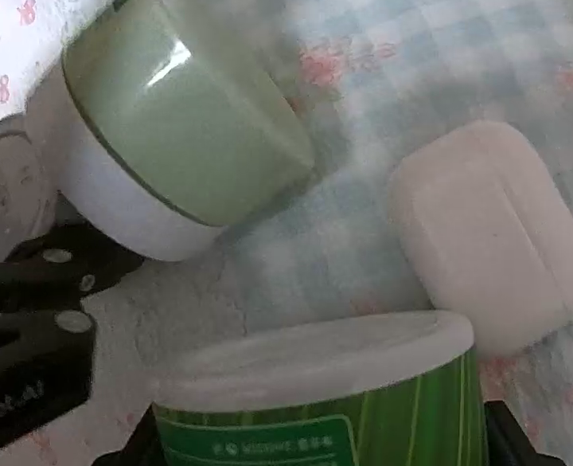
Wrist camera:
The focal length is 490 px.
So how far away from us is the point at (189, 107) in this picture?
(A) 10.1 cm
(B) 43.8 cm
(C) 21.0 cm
A
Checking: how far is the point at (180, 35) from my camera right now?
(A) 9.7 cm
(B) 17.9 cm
A
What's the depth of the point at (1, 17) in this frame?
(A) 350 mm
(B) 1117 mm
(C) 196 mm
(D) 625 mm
C
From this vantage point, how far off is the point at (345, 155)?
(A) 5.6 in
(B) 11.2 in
A
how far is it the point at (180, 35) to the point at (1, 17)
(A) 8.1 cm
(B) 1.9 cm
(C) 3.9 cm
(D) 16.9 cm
D
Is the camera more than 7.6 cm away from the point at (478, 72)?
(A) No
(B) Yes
B
